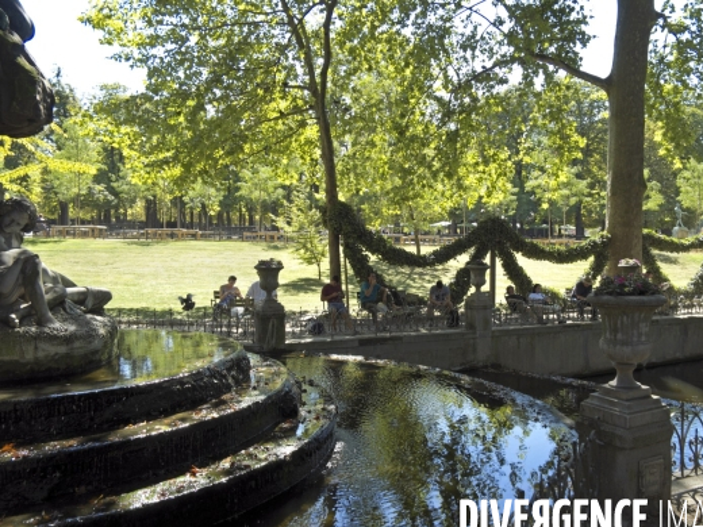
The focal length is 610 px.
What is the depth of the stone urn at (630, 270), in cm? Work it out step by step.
Edges: (615, 268), (642, 271)
Real size ≈ 40.9 cm
Size in the image = √((642 - 615)² + (271 - 268)²) = 27 px
Depth = focal length · real size / size in the image = 610 · 40.9 / 27 = 924.0 cm
